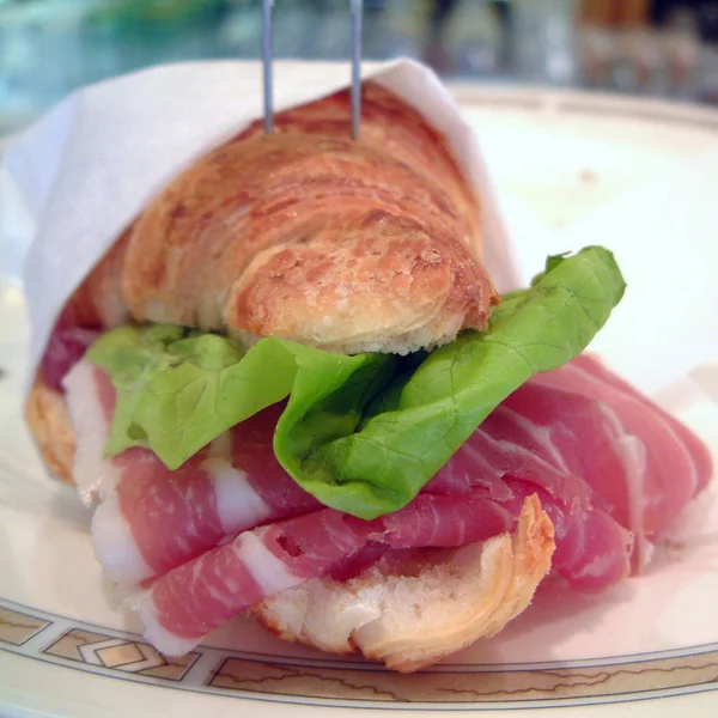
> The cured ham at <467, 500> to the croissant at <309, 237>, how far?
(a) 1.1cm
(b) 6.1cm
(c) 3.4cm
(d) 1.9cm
(b) 6.1cm
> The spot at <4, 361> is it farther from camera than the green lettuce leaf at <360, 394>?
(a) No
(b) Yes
(b) Yes
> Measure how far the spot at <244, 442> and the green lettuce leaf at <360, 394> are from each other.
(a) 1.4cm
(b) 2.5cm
(b) 2.5cm
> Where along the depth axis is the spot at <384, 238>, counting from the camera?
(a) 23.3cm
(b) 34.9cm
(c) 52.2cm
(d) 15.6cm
(a) 23.3cm
